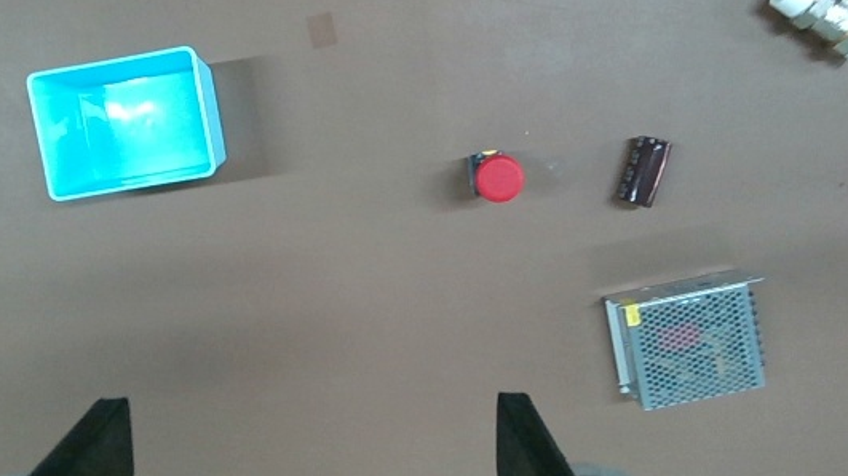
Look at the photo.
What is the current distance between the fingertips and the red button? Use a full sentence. From the fingertips, the distance to the red button comes to 14.2 inches.
